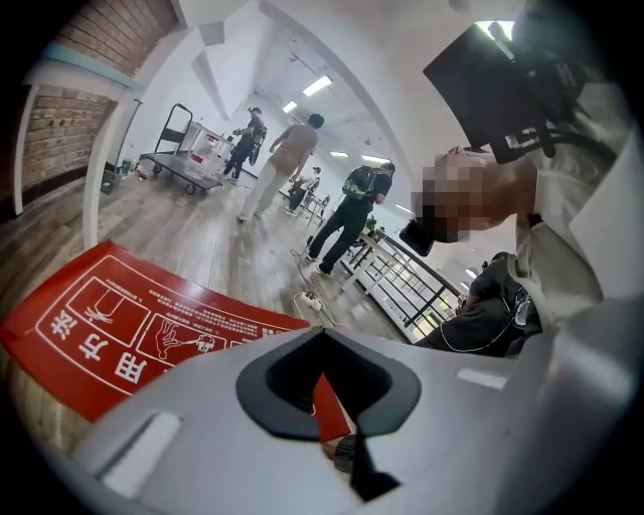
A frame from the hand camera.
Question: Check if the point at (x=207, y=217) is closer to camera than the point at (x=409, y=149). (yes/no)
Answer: yes

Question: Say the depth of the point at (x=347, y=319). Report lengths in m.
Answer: about 1.46 meters

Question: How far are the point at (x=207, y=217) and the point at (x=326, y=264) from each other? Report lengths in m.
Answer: about 1.48 meters

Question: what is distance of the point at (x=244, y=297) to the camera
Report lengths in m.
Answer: about 0.88 meters

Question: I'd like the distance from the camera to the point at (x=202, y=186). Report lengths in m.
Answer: about 1.35 meters

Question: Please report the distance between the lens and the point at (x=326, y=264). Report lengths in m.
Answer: about 2.01 meters

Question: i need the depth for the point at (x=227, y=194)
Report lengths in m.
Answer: about 2.18 meters

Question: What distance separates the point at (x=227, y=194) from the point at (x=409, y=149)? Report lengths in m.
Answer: about 2.99 meters

